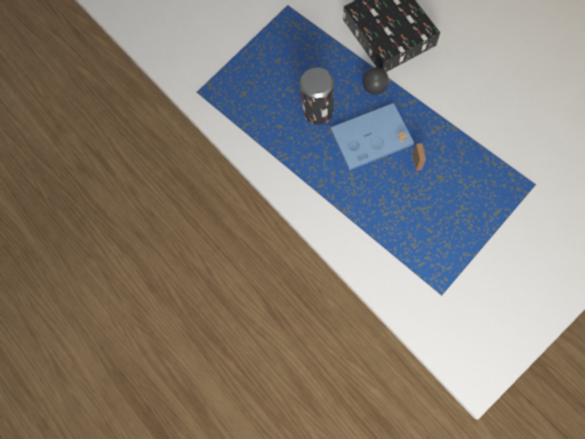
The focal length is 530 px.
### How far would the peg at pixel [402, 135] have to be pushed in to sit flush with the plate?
14 mm

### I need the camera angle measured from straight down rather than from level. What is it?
18 deg

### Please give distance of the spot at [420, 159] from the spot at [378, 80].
194 mm

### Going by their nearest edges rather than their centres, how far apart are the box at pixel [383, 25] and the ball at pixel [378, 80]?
8 mm

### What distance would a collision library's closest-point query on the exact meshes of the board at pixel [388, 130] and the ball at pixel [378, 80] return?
29 mm

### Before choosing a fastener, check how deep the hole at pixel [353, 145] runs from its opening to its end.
8 mm

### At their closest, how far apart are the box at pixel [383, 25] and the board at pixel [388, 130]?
79 mm

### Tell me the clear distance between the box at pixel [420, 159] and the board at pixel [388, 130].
20 mm

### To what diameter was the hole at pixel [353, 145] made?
24 mm

